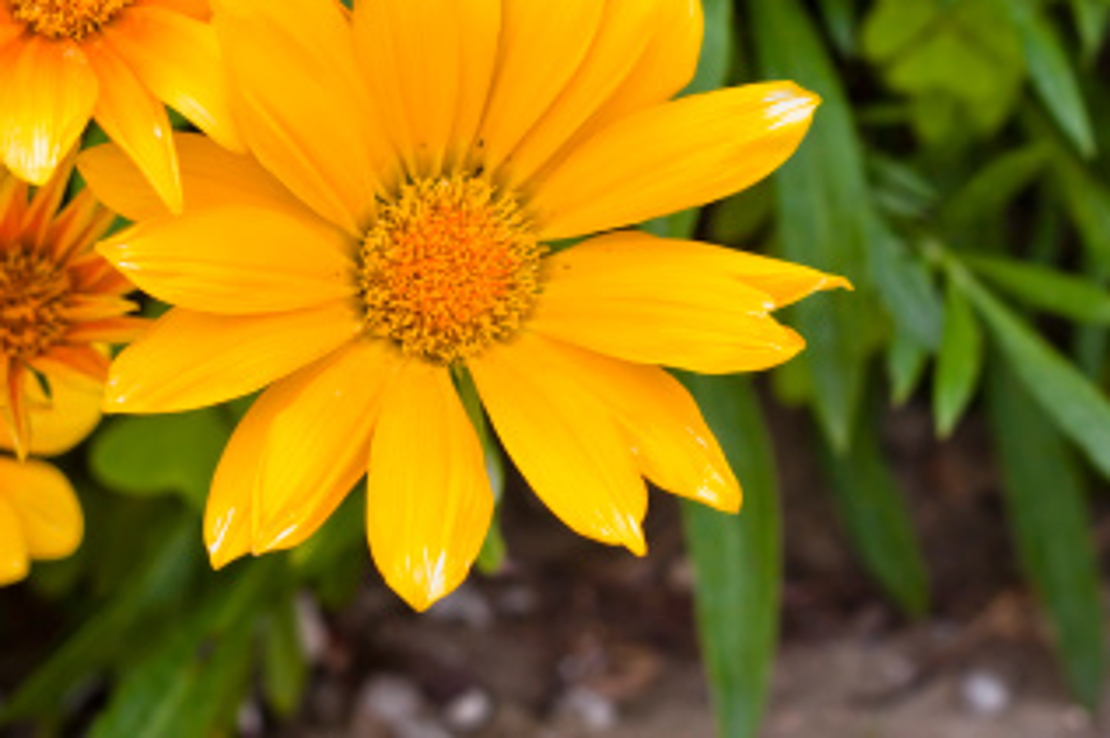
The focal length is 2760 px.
Q1. What is the direct line distance between the yellow petal seen at (544,15) and the narrow green leaf seen at (1052,529)?
A1. 7.9in

Q2. Which one is more distant from the lens: the yellow petal seen at (544,15) or the narrow green leaf seen at (1052,529)?
A2. The narrow green leaf

Q3. What's the depth of the yellow pollen disc seen at (449,267) in this frame?
A3. 10.8in

Q4. how about the green leaf seen at (817,197), is it farther than 8in from the camera
A4. Yes

Q5. distance from camera to the daisy-like flower seen at (453,243)?
A5. 10.8in

Q6. At what distance from the camera does the spot at pixel (628,267) appear?
A6. 10.5in

Q7. How far away from the viewer does the spot at pixel (681,260) sit?
A7. 10.4in

Q8. What's the depth to the spot at pixel (8,320)?
A8. 10.9in

